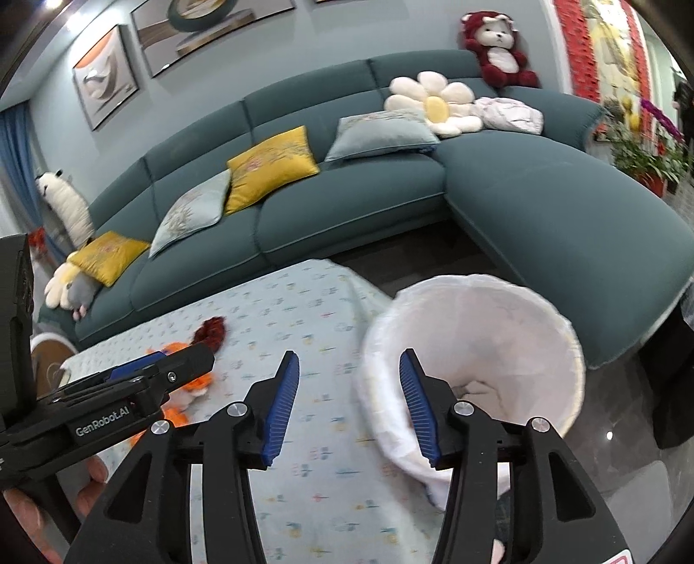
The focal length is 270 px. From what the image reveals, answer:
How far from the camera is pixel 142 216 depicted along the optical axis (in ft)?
4.086

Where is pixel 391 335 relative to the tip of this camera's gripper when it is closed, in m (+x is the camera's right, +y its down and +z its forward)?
(0.048, 0.014, 0.177)

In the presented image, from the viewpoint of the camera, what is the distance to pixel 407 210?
2.890 ft

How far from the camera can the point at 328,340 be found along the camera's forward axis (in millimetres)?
364

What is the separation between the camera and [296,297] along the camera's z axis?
0.451 meters

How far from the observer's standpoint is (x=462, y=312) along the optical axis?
1.156ft

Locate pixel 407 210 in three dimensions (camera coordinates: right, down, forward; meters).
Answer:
(0.204, -0.280, 0.882)

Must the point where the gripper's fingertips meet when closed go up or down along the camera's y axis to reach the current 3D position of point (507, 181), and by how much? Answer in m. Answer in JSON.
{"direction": "up", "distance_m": 0.344}

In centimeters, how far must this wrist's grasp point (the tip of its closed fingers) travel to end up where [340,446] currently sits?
17.7

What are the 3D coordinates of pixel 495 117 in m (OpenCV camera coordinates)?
(0.715, -0.848, 0.962)

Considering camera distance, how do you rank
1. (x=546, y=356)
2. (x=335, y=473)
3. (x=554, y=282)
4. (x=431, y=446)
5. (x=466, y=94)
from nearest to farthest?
1. (x=431, y=446)
2. (x=335, y=473)
3. (x=546, y=356)
4. (x=554, y=282)
5. (x=466, y=94)

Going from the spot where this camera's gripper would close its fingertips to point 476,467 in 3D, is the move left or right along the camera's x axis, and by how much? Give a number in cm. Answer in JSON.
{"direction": "right", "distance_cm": 3.2}

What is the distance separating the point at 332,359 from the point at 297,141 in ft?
3.553

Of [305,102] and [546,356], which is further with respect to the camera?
[305,102]

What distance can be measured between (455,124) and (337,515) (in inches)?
55.76

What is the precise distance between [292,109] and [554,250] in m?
1.348

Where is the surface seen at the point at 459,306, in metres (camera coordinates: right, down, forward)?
(0.152, 0.020, 0.347)

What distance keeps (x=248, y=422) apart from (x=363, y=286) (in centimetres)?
42.0

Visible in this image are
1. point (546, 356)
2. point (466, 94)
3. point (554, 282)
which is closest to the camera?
point (546, 356)

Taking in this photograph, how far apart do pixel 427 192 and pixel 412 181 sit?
6.1 centimetres

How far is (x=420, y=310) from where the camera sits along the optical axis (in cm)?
33.8

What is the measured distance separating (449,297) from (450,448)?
294mm

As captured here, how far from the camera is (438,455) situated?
0.211ft

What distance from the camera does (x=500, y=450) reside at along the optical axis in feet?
0.206

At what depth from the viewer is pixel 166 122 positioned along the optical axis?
1.117 meters

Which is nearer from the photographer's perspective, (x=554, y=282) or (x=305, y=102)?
(x=554, y=282)
